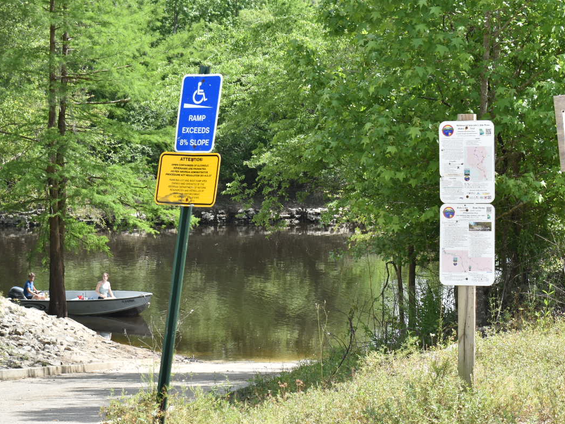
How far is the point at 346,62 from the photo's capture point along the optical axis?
51.4ft

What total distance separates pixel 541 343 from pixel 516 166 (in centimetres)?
483

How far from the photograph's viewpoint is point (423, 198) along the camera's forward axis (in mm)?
13065

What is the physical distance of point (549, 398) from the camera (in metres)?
6.09

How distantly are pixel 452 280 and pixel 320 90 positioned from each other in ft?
25.1

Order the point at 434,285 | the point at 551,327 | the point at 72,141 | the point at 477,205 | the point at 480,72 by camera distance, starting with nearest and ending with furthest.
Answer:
the point at 477,205, the point at 551,327, the point at 480,72, the point at 434,285, the point at 72,141

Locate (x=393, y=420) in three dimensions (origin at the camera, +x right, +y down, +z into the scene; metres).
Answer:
(0.86, 1.60, 6.04)

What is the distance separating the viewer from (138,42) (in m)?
21.2

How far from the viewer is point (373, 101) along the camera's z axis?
41.9 ft

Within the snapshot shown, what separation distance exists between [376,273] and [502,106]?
86.0 ft

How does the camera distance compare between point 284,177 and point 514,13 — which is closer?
point 514,13

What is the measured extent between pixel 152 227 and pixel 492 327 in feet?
46.2

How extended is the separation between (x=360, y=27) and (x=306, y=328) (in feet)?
50.2

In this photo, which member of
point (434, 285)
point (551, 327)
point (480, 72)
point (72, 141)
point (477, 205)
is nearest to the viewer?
point (477, 205)

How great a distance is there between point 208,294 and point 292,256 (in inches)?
533

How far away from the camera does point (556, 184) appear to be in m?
11.2

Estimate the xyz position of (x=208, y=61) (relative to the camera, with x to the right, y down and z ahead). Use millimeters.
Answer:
(-1856, -3745, 19808)

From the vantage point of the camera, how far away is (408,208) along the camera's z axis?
41.4 ft

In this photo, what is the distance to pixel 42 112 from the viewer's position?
24.8 metres

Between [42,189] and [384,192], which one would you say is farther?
[42,189]

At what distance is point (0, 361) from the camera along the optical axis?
584 inches

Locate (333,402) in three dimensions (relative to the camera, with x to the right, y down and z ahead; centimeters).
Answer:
(46, 171, 705)
